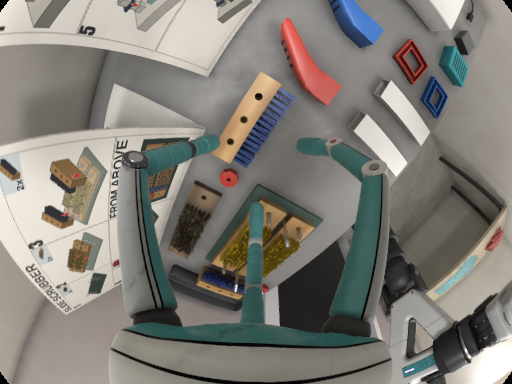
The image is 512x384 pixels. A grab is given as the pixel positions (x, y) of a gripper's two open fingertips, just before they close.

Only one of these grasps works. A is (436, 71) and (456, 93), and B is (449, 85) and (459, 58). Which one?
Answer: B

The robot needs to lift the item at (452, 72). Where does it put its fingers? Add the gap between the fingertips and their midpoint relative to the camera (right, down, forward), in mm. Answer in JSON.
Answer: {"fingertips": [[437, 59], [457, 88]], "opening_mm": 88, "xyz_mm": [365, -222, 168]}

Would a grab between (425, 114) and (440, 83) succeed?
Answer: Yes

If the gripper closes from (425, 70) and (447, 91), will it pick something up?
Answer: No

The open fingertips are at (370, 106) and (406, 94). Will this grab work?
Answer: Yes

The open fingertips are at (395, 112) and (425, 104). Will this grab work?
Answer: No

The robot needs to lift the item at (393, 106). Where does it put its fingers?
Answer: [[388, 129], [414, 99]]

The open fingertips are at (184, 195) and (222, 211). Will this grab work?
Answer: No

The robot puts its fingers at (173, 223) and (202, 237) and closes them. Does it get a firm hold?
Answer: Yes

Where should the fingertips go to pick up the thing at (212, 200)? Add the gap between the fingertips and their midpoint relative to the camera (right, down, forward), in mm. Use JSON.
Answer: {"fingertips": [[175, 212], [209, 228]], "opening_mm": 75, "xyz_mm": [-125, 56, 355]}

